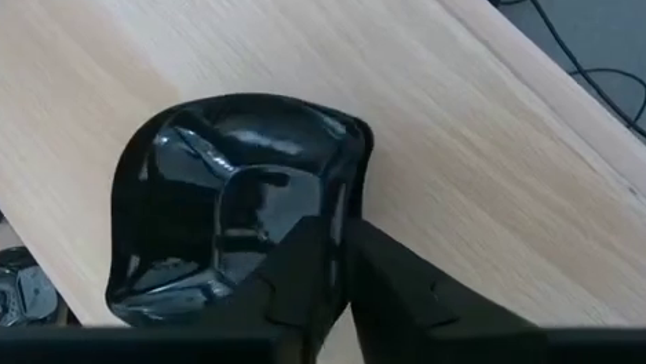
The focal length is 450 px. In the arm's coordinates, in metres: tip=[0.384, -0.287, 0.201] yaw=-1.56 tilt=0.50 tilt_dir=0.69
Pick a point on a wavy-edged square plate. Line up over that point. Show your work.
Wavy-edged square plate: pixel (207, 225)
Where the gripper would land: (367, 213)
Error right in the picture ≈ -0.042 m
Error up in the picture ≈ -0.002 m
Picture right, in the arm's axes = (cos(yaw), sin(yaw)) = (cos(-1.56), sin(-1.56)) = (0.011, -1.000)
Picture up, in the arm's axes = (-sin(yaw), cos(yaw)) = (1.000, 0.011)
Move = error right × picture right + error up × picture up = -0.042 × (0.011, -1.000) + (-0.002) × (1.000, 0.011) = (-0.002, 0.042) m
Goal = tip + move = (0.384, -0.287) + (-0.002, 0.042) = (0.382, -0.245) m
Length of the move = √((-0.002)² + 0.042²) = 0.042 m
Lined up before moving (within 0.02 m)? 0.042 ≥ 0.02, so no
